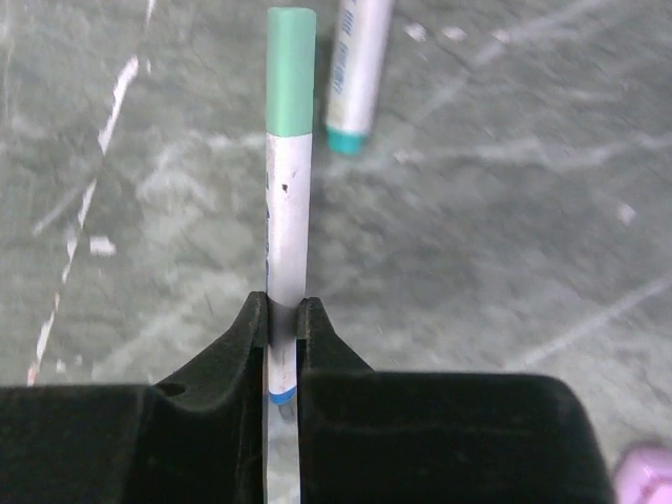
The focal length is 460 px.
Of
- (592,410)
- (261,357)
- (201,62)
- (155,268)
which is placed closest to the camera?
(261,357)

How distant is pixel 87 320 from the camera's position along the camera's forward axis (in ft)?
0.543

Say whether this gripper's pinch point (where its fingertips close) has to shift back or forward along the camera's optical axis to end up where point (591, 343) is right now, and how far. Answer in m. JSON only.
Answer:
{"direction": "forward", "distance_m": 0.033}

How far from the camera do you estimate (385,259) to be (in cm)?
16.1

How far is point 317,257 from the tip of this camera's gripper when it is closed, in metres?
0.021

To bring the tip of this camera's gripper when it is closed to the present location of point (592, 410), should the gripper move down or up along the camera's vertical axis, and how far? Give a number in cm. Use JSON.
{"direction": "down", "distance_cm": 4.8}

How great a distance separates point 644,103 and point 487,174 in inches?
1.93

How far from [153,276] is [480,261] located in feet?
0.379

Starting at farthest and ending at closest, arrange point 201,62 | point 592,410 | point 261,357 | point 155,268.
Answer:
point 592,410 > point 155,268 > point 201,62 > point 261,357

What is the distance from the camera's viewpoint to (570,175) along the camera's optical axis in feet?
0.494

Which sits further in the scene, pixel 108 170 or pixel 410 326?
pixel 410 326

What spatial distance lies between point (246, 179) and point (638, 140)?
124 millimetres

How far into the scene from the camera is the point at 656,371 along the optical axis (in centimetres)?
18.9

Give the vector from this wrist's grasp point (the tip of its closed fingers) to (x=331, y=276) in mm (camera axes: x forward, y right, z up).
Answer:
(14, 13, 9)

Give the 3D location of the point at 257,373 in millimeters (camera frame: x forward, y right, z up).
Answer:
(83, -15, -22)

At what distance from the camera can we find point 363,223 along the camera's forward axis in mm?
154

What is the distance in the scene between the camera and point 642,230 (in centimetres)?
16.1

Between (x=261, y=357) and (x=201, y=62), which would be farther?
(x=201, y=62)

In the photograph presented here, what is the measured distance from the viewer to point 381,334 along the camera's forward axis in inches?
6.87

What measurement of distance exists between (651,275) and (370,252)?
102 millimetres

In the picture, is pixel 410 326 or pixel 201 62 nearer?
pixel 201 62

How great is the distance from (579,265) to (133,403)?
167mm

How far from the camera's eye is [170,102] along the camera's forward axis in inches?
5.24

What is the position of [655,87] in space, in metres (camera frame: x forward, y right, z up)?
(0.139, 0.094, 0.049)

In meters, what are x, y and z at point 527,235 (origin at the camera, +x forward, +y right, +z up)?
(0.159, 0.065, 0.006)

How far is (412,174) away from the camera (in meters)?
0.147

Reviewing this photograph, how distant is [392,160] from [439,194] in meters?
0.020
